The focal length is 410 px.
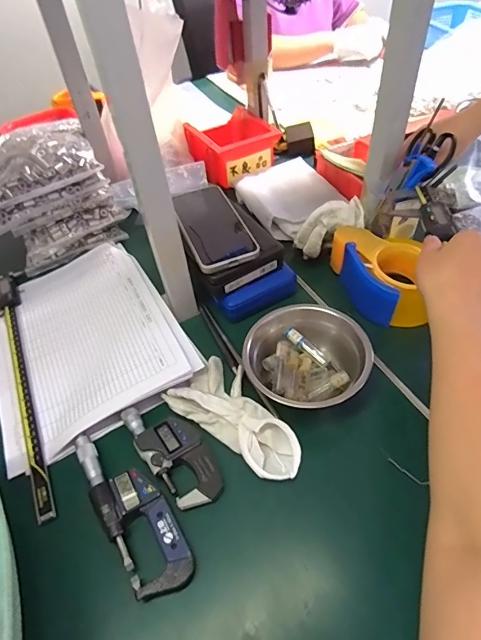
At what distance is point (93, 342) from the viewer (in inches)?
20.35

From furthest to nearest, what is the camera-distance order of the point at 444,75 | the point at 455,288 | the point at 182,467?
the point at 444,75 → the point at 182,467 → the point at 455,288

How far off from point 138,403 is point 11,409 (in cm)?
14.9

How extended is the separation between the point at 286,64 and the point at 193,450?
3.240 ft

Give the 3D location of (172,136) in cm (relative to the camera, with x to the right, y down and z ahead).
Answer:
(-11.4, -30.9, 69.6)

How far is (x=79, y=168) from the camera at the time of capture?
1.825 feet

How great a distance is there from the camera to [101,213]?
0.623m

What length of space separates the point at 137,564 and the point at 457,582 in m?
0.253

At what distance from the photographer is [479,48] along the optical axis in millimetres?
861

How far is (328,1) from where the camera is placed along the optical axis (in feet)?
3.782

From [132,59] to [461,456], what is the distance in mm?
369

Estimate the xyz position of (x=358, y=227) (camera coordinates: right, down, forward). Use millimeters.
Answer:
(156, -122, 544)

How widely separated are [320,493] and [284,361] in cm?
48.2

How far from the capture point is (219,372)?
0.469 m

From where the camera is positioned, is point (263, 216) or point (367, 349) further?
point (263, 216)

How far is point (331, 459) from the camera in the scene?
82.3 centimetres

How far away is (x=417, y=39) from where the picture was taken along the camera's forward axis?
0.435 meters

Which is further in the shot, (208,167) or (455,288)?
(208,167)

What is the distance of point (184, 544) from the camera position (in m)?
0.351

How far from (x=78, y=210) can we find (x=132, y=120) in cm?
28.3

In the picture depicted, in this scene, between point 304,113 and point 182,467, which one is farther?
point 304,113

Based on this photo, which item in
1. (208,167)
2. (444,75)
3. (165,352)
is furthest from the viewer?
(444,75)

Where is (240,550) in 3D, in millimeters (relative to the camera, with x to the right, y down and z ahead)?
(0, 456, 820)
